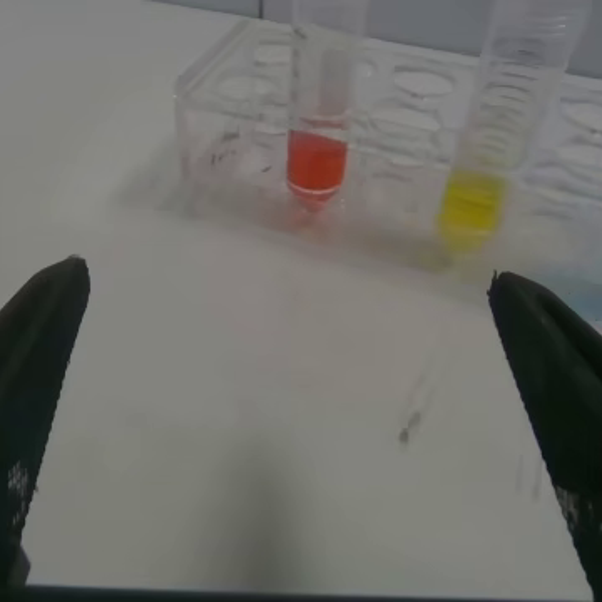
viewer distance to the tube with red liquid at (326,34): 219mm.
